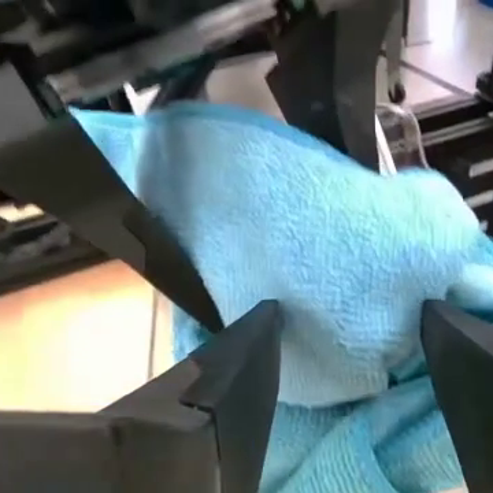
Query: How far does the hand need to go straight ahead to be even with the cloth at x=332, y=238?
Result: The cloth at x=332, y=238 is 0.7 centimetres ahead.
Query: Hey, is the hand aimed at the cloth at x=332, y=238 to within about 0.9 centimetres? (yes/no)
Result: no
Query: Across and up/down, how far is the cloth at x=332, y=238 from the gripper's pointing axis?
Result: You'd move 0.5 centimetres left and 2.1 centimetres up.
